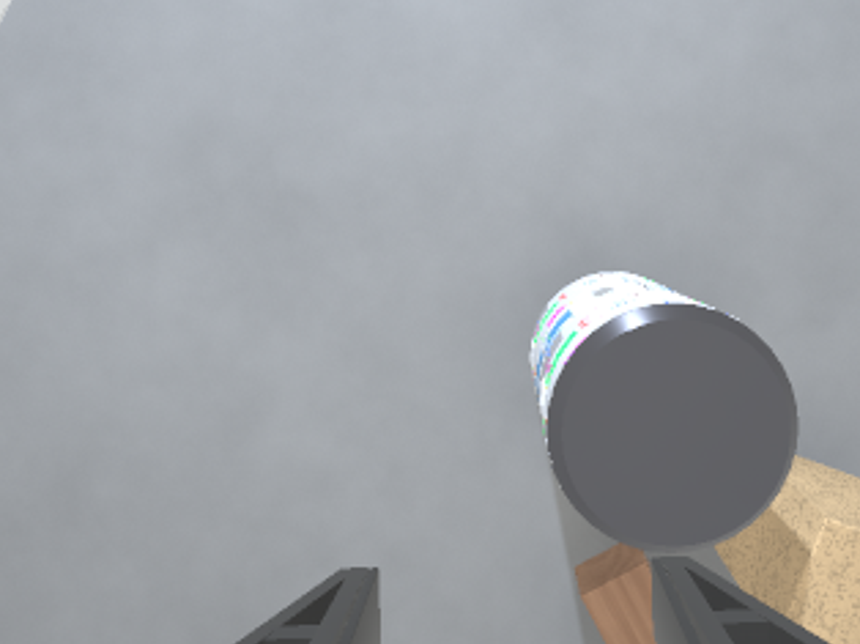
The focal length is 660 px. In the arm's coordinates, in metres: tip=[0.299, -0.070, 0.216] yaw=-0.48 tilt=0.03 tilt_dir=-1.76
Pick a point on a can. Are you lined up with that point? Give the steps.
Can: at (661, 412)
Where the gripper would land: (504, 347)
Offset right in the picture ≈ 0.044 m
Offset up in the picture ≈ 0.003 m
Picture right, in the arm's axes = (cos(yaw), sin(yaw)) = (cos(-0.48), sin(-0.48)) = (0.887, -0.462)
Picture up, in the arm's axes = (-sin(yaw), cos(yaw)) = (0.462, 0.887)
Move = offset right × picture right + offset up × picture up = 0.044 × (0.887, -0.462) + 0.003 × (0.462, 0.887) = (0.040, -0.018) m
Goal = tip + move = (0.299, -0.070) + (0.040, -0.018) = (0.339, -0.088) m
Length of the move = √(0.040² + (-0.018)²) = 0.044 m
Lined up (within 0.02 m)? 0.044 ≥ 0.02, so no
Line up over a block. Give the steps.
Block: at (628, 623)
Where the gripper would land: (504, 347)
Offset right in the picture ≈ 0.049 m
Offset up in the picture ≈ -0.114 m
Picture right, in the arm's axes = (cos(yaw), sin(yaw)) = (cos(-0.48), sin(-0.48)) = (0.887, -0.462)
Picture up, in the arm's axes = (-sin(yaw), cos(yaw)) = (0.462, 0.887)
Move = offset right × picture right + offset up × picture up = 0.049 × (0.887, -0.462) + (-0.114) × (0.462, 0.887) = (-0.009, -0.124) m
Goal = tip + move = (0.299, -0.070) + (-0.009, -0.124) = (0.290, -0.194) m
Length of the move = √((-0.009)² + (-0.124)²) = 0.124 m
Lined up before the move (within 0.02 m)? 0.124 ≥ 0.02, so no
